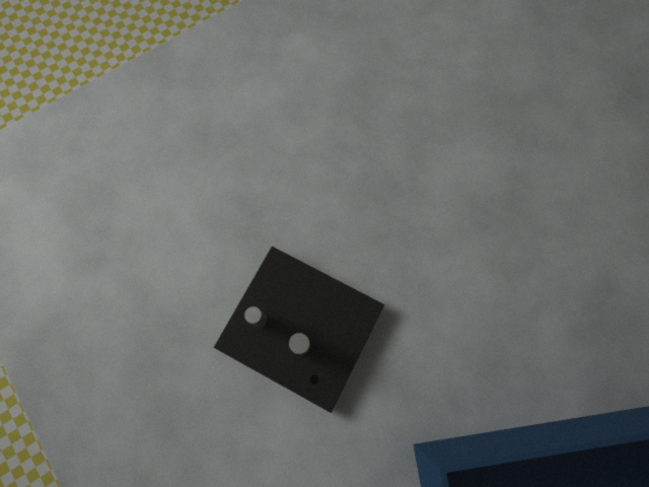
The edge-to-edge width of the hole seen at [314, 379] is 6 mm.
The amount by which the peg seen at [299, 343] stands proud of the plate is 31 mm.
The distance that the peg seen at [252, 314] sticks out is 33 mm.
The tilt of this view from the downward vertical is 15°.
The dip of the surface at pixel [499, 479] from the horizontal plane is 0°.
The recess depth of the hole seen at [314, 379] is 4 mm.
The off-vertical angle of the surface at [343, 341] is 90°.
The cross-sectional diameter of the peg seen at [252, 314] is 11 mm.
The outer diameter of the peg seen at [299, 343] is 13 mm.
